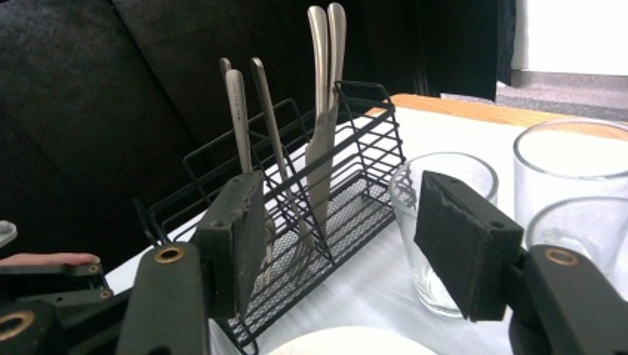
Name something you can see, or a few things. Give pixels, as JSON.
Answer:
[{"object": "basket", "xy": [311, 200]}]

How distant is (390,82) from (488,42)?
16.92 inches

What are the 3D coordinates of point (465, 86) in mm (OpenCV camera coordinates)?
(651, -384, 1364)

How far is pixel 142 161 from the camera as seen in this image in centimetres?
104.0

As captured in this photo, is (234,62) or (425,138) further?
(234,62)

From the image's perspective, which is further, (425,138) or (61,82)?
(61,82)

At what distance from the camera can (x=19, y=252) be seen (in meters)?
0.917

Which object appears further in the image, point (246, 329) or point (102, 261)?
point (102, 261)

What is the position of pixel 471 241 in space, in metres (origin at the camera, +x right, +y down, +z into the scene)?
(0.037, 0.015, 0.074)

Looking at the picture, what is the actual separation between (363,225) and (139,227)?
3.269ft

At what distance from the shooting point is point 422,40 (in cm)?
137.3

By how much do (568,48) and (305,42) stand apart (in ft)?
3.979

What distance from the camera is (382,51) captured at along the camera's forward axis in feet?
4.670

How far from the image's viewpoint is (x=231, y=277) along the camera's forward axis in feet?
0.241

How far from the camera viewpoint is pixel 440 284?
21.7 centimetres

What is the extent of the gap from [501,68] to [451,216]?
1941 mm

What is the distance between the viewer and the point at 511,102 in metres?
1.591

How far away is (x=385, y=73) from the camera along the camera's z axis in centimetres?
147.7
